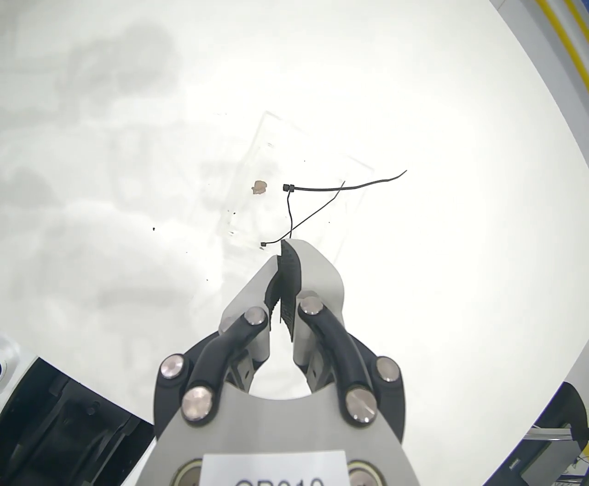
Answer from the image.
> The spot at pixel (508, 288) closer than the spot at pixel (343, 85)? Yes or no?
No
> The spot at pixel (213, 108) closer than the spot at pixel (446, 46)? Yes or no?
Yes
> The spot at pixel (383, 332) closer than the spot at pixel (201, 291)? Yes or no?
No
> how far apart the spot at pixel (383, 332) and the spot at pixel (446, 46)
Use millimetres.
Close to 329 millimeters.
> is the spot at pixel (258, 262) further away than 90 millimeters from cam
Yes or no?
Yes
> Distance between the spot at pixel (213, 108) and the spot at pixel (201, 291) please
Use millimetres.
The distance is about 161 millimeters.
> Give me the direct distance from the spot at pixel (508, 288) to the spot at pixel (258, 262). Use millimetres.
It's about 325 millimeters.
